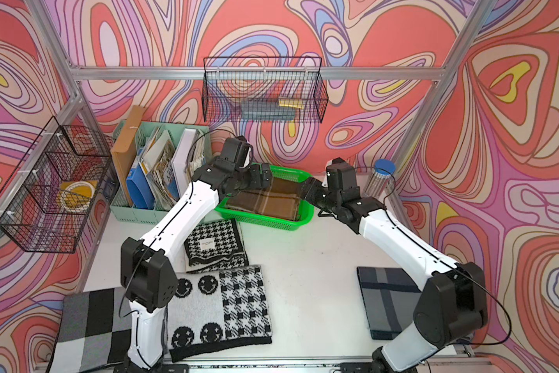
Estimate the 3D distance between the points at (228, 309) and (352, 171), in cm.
50.9
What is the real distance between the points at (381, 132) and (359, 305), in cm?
65.6
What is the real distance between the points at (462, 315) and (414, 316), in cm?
6.9
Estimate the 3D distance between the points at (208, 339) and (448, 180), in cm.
87.8
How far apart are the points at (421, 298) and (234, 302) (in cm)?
50.3
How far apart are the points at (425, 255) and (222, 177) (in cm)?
40.6
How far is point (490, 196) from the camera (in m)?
0.763
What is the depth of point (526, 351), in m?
0.673
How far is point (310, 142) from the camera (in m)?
1.146
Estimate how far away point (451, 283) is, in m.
0.444
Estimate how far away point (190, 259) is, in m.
0.914
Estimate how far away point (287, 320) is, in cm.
86.0
